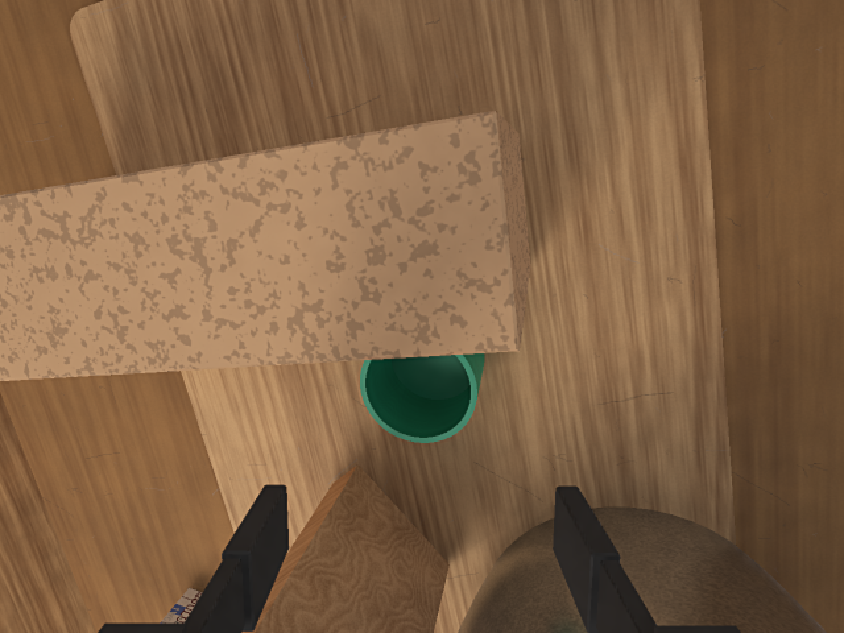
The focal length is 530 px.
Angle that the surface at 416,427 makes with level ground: 89 deg
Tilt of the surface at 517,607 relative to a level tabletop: 83 deg
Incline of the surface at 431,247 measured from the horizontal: 0 deg
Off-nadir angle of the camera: 21 deg
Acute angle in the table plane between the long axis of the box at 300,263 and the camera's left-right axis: 8 deg
